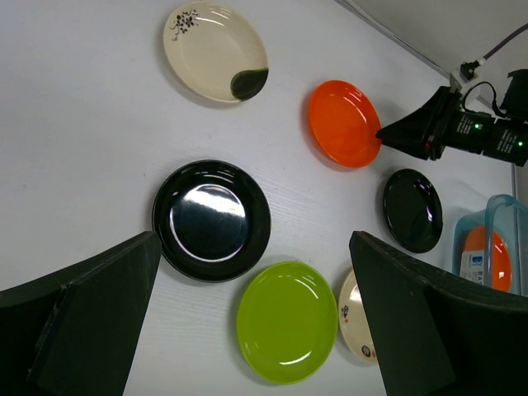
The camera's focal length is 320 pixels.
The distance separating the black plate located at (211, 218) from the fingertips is 26.0 cm.
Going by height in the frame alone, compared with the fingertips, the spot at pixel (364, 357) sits lower.
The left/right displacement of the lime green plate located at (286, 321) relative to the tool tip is 3.3 cm to the right.
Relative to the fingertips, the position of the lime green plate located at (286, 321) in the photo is lower.
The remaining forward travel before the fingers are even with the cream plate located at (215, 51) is 36.4 cm.
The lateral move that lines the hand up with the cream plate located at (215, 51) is 6.3 cm to the left.
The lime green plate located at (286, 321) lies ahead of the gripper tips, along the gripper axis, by 6.3 cm.
